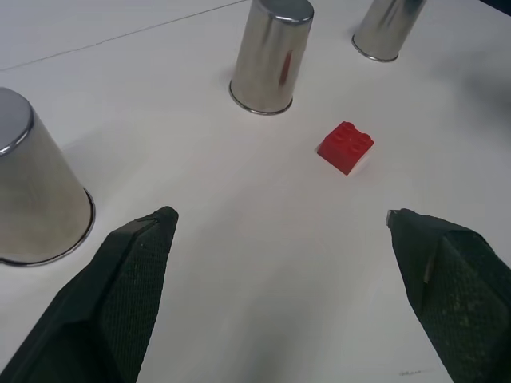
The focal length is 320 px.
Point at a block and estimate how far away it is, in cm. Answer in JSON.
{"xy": [346, 148], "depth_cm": 25.2}
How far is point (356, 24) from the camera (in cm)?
40.7
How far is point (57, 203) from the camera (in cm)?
16.6
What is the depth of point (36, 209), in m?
0.152
